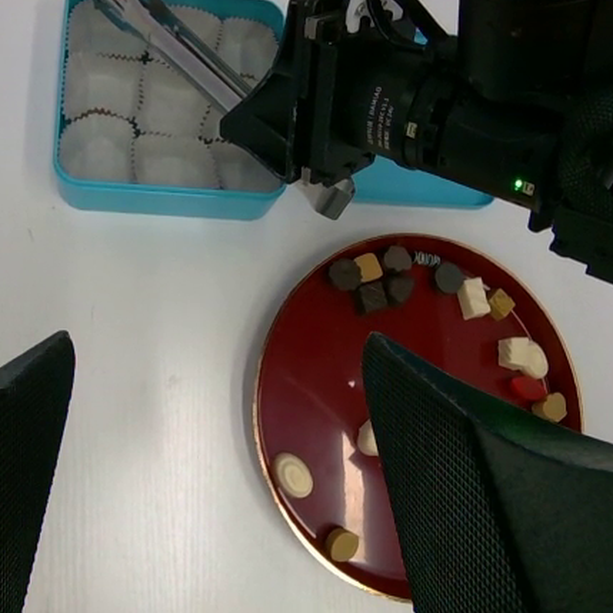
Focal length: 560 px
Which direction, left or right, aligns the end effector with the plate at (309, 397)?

Right.

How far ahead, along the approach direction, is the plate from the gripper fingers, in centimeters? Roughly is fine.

14cm.

